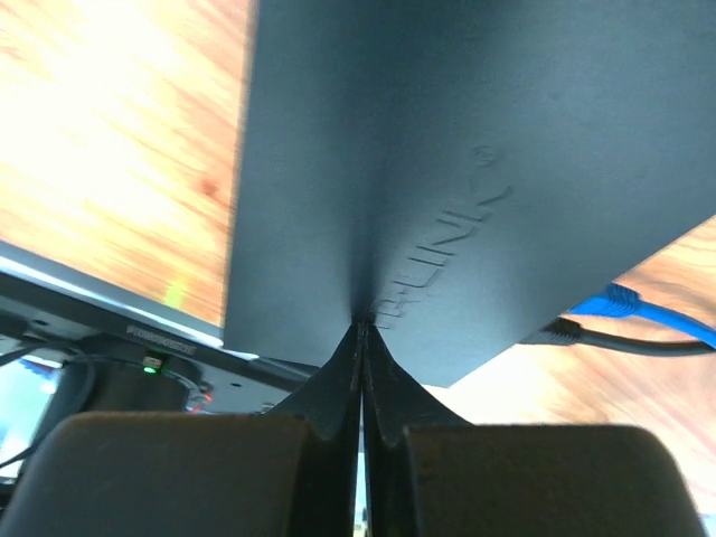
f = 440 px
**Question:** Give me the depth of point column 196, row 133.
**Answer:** 0.114 meters

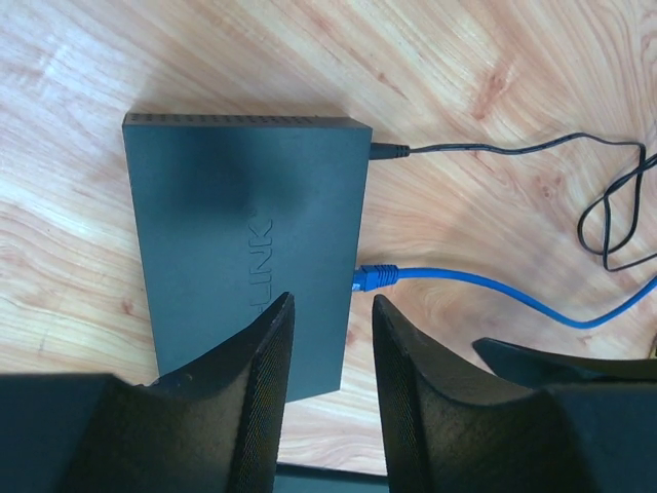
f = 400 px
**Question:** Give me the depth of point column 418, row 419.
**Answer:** 0.068 meters

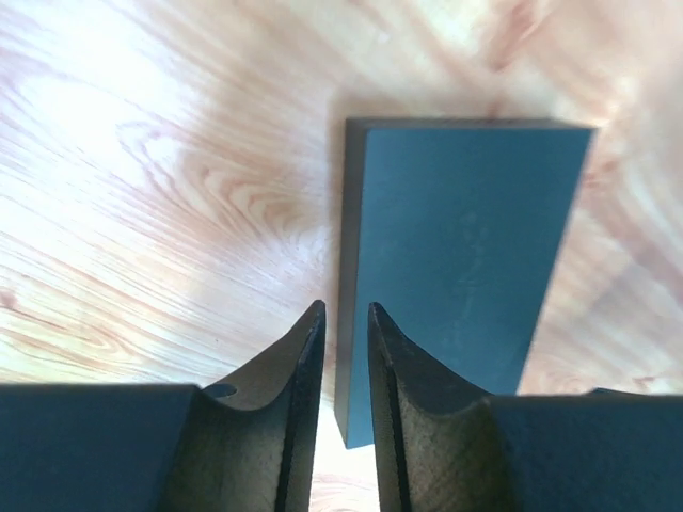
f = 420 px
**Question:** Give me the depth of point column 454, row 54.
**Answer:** 0.162 meters

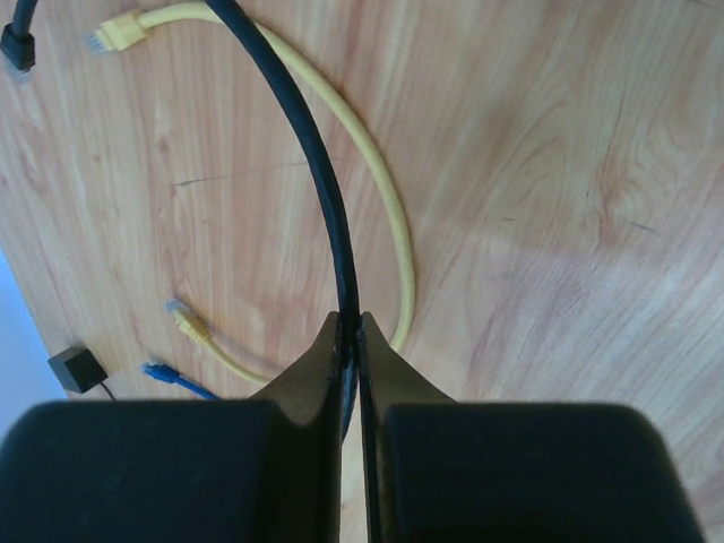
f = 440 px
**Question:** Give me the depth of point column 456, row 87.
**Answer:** 0.143 meters

